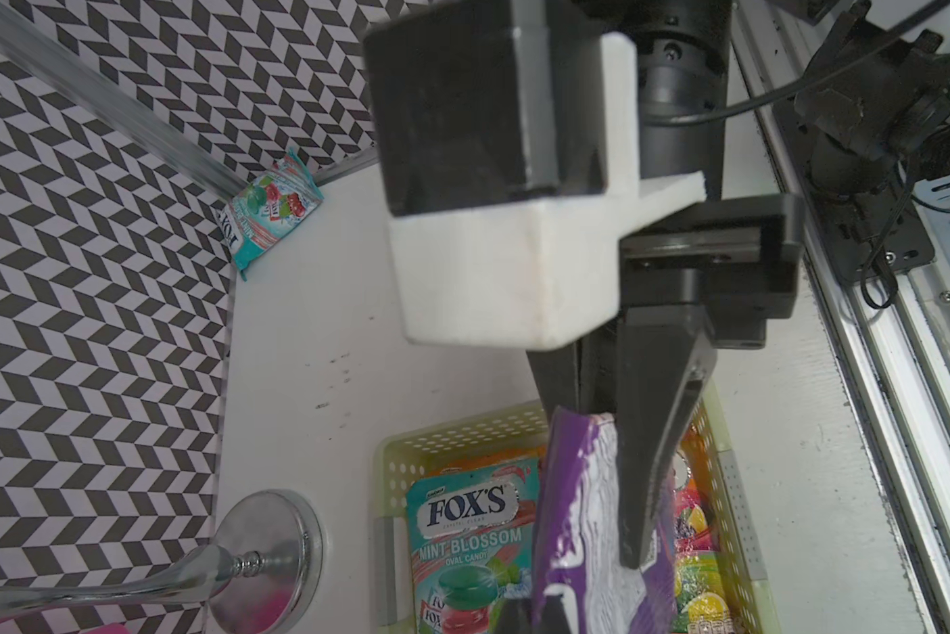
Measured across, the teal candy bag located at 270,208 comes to 9 centimetres.
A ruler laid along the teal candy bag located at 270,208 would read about 14 centimetres.
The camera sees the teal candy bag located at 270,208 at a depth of 60 centimetres.
